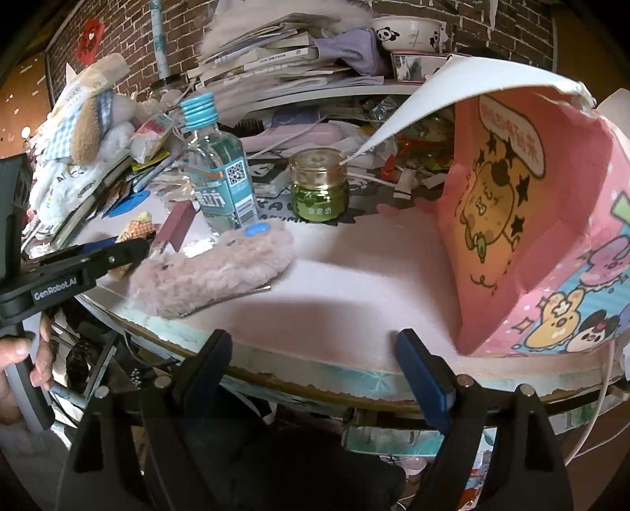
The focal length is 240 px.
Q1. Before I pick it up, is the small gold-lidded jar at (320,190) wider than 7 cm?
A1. no

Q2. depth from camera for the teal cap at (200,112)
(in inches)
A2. approx. 4.2 in

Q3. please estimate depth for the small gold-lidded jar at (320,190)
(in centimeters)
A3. approx. 17.0 cm

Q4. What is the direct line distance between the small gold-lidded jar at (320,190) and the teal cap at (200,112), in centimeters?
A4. approx. 10.0 cm

